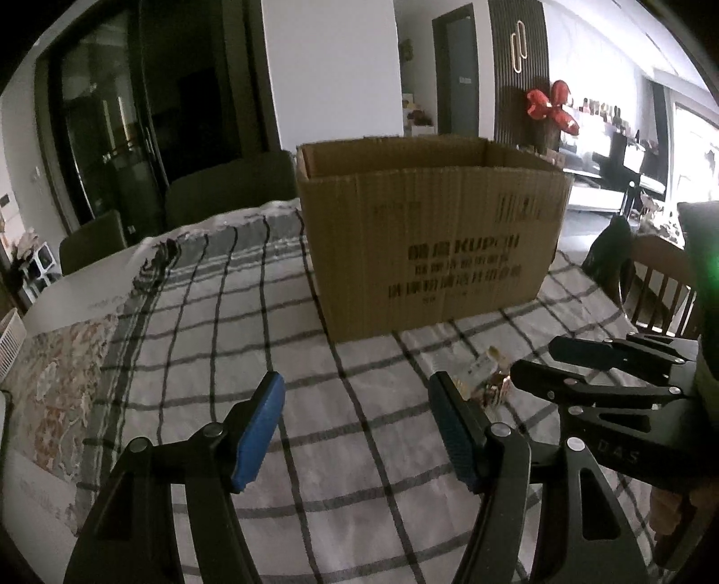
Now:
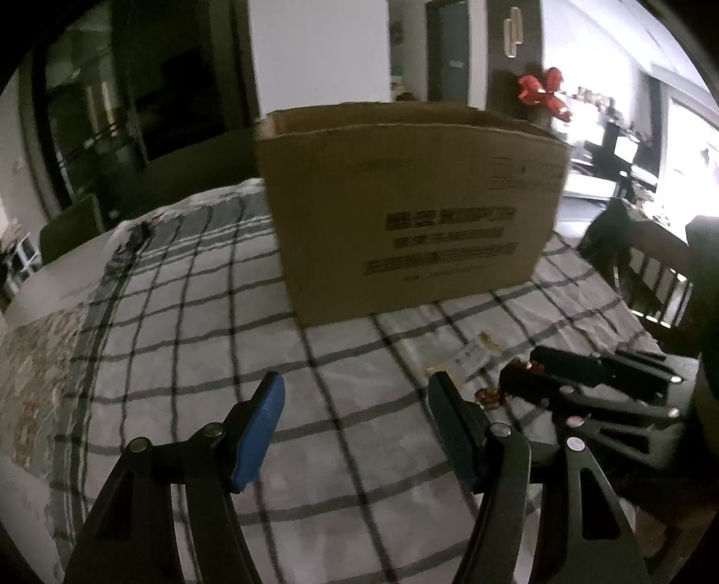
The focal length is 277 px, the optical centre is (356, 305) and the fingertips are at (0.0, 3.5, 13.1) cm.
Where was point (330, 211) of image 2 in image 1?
[359, 244]
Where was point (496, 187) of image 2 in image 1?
[503, 219]
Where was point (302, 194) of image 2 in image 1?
[335, 230]
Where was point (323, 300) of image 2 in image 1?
[352, 319]
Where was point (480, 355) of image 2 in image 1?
[489, 366]
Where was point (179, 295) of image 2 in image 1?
[212, 311]
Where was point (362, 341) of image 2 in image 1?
[386, 355]
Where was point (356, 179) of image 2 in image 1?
[382, 218]
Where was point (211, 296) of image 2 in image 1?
[245, 313]
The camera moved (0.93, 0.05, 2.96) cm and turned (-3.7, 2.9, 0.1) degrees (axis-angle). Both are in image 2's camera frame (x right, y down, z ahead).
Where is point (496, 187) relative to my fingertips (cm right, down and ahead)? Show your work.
Same point in image 1: (503, 219)
Lens distortion: too large to triangulate
Depth by eye ≈ 15.7 cm
Right of the camera ≈ 9.5 cm
Down from the camera ≈ -8.0 cm
Offset = (right, down, depth) - fingertips = (9.5, -8.0, 15.7) - (0.0, 3.5, 13.1) = (9.5, -11.5, 2.6) cm
Would closing now pinch that exact spot? no
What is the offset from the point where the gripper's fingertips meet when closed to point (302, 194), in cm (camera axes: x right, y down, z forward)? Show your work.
Same point in image 1: (335, 230)
Lens distortion: too large to triangulate
Depth by eye ≈ 14.0 cm
Right of the camera ≈ -2.9 cm
Down from the camera ≈ -6.1 cm
Offset = (right, down, depth) - fingertips = (-2.9, -6.1, 14.0) - (0.0, 3.5, 13.1) = (-2.9, -9.6, 0.9) cm
Would closing now pinch that exact spot? no
